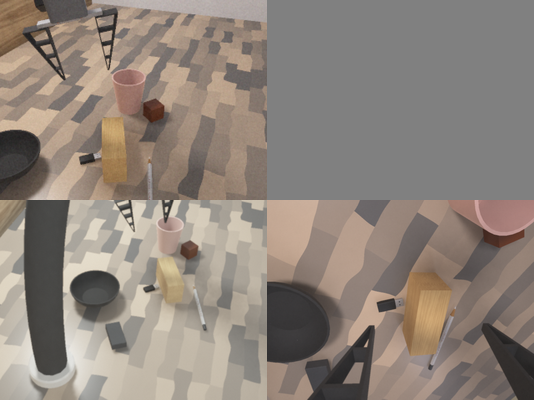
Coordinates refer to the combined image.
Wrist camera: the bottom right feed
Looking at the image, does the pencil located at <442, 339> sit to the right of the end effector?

Yes

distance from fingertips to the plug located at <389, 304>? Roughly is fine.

approx 6 inches

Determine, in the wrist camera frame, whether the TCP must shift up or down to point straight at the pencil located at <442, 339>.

Direction: down.

